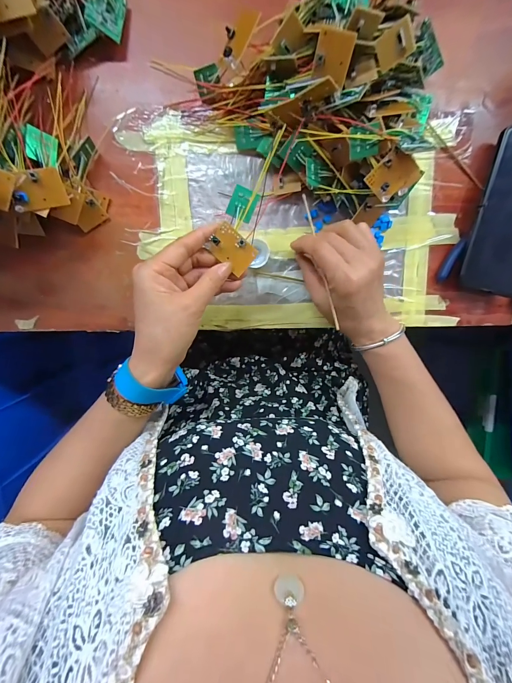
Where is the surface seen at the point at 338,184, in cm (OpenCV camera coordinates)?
(8.6, -16.4, 30.8)

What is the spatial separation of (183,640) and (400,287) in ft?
1.191

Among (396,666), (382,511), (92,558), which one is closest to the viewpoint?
(396,666)

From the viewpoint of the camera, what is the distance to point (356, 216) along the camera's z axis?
1.066 feet

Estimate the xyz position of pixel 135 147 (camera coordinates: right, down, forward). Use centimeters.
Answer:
(-12.8, -20.6, 31.5)

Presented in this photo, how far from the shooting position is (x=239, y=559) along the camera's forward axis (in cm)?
17.0

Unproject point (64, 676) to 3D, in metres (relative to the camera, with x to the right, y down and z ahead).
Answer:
(-0.088, 0.153, 0.136)

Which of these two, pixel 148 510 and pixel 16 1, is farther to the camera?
pixel 16 1

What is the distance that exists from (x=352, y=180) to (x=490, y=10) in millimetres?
258

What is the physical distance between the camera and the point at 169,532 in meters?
0.179

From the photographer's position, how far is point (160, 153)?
0.316 meters

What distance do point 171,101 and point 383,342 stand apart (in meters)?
0.338

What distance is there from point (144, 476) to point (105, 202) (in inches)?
10.91

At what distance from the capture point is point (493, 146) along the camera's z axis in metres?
0.342

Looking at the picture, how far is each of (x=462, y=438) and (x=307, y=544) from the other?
244 millimetres

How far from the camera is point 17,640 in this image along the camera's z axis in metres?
0.146

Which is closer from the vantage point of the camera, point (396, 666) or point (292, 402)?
point (396, 666)

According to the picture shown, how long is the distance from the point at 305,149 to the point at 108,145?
205mm

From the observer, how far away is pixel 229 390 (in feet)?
1.175

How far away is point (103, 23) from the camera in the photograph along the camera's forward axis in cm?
28.3

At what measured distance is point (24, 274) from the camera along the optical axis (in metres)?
0.319

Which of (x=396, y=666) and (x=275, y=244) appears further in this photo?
(x=275, y=244)

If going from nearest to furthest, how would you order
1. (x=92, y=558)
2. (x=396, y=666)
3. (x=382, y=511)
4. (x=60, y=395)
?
(x=396, y=666) → (x=92, y=558) → (x=382, y=511) → (x=60, y=395)
